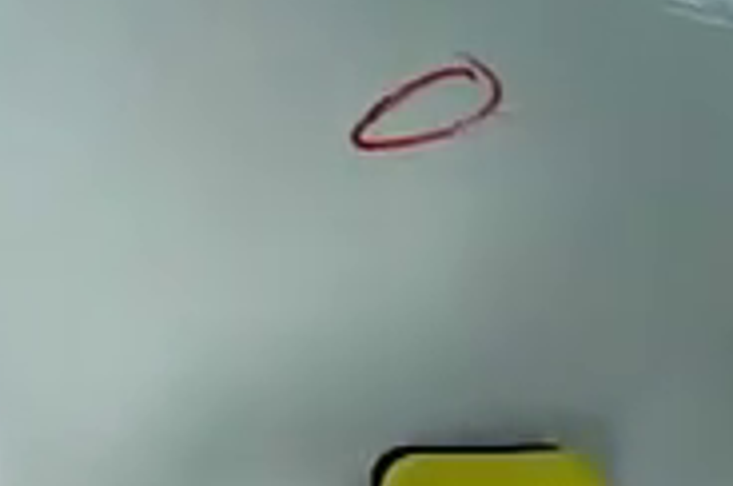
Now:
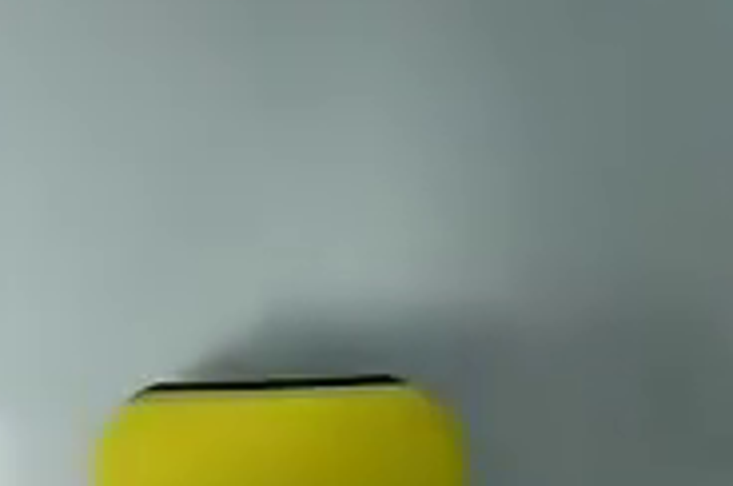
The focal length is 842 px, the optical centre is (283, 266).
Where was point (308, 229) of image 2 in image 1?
[357, 401]
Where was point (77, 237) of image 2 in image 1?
[183, 394]
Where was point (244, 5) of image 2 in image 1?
[321, 224]
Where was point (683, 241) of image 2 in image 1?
[637, 420]
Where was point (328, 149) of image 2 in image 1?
[376, 342]
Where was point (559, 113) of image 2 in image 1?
[552, 321]
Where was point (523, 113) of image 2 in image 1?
[525, 320]
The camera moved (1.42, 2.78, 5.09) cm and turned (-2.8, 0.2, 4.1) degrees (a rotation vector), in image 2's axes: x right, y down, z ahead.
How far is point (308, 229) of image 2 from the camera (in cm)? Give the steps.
Match in image 1: (357, 401)
Lens distortion: small
With the camera's turn undone = (357, 401) rotated by (2.8, -0.2, -4.1) degrees = (362, 354)
Shift in y = 354 − 229 = 125 px
Pixels from centre = 354 − 266 = 88 px
Depth = (focal length × move down − pixels from centre × move ahead) / shift = (842 × 2.78 − 88 × 5.09) / 125 = (2340.76 − 447.92) / 125 = 1892.84 / 125 = 15.1 cm
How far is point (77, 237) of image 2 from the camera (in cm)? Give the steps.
Match in image 1: (183, 394)
Lens distortion: small
With the camera's turn undone = (183, 394) rotated by (2.8, -0.2, -4.1) degrees = (189, 359)
Shift in y = 359 − 237 = 122 px
Pixels from centre = 359 − 266 = 93 px
Depth = (focal length × move down − pixels from centre × move ahead) / shift = (842 × 2.78 − 93 × 5.09) / 122 = (2340.76 − 473.37) / 122 = 1867.39 / 122 = 15.3 cm
